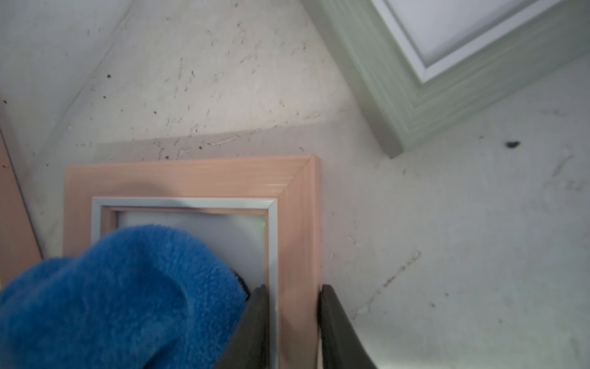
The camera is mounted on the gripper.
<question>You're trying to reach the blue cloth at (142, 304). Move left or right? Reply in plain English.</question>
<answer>Left, no doubt.</answer>
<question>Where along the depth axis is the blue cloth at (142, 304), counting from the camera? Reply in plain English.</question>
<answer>8.6 cm or so.</answer>
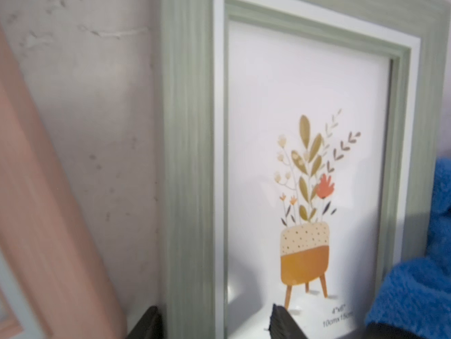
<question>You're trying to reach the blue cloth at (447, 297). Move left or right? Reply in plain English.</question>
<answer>Right, no doubt.</answer>
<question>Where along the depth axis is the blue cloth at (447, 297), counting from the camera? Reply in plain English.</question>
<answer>9.8 cm or so.</answer>
